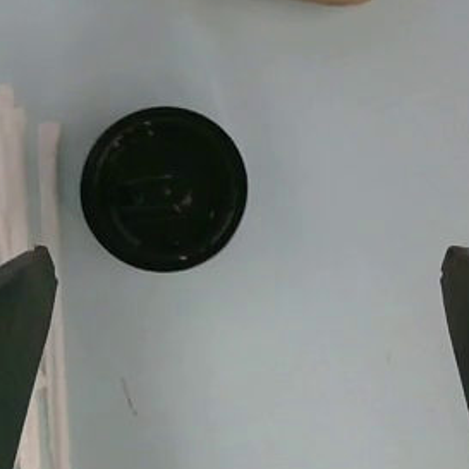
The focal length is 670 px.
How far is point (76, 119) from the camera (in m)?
0.43
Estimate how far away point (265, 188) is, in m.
0.43
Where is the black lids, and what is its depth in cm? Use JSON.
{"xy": [164, 189], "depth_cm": 38.2}
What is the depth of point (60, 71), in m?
0.43
